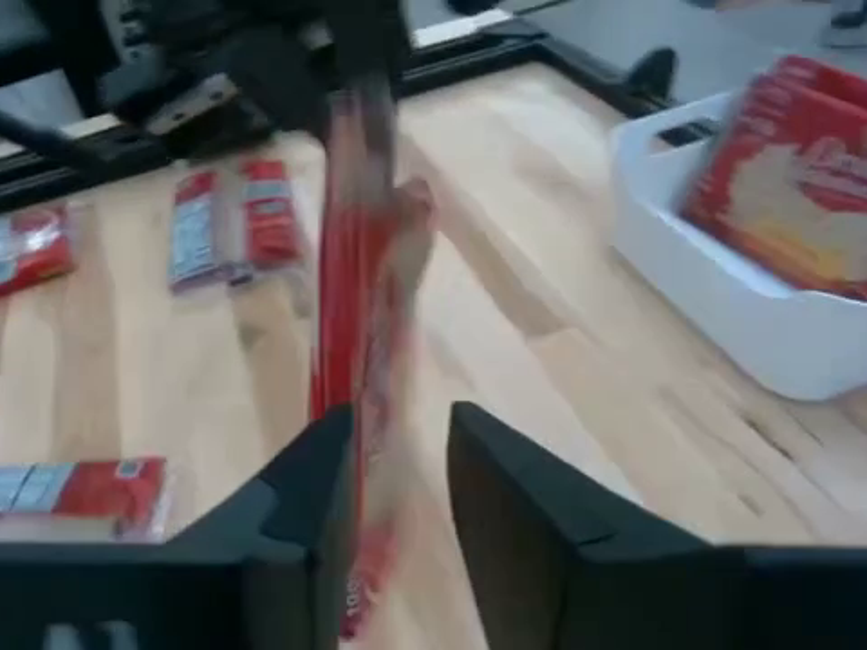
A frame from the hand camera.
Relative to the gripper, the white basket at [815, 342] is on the right.
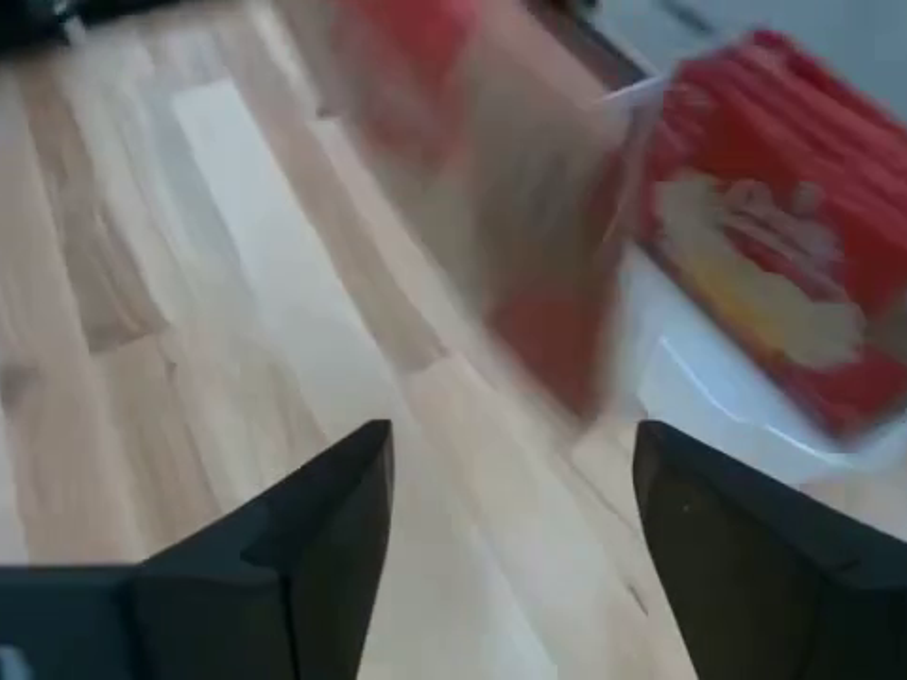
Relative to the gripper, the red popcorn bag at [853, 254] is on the right.
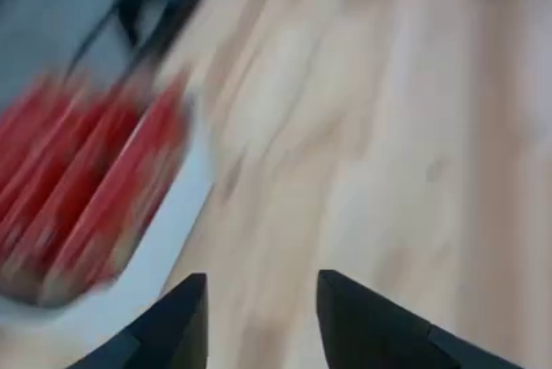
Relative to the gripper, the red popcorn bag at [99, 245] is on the left.
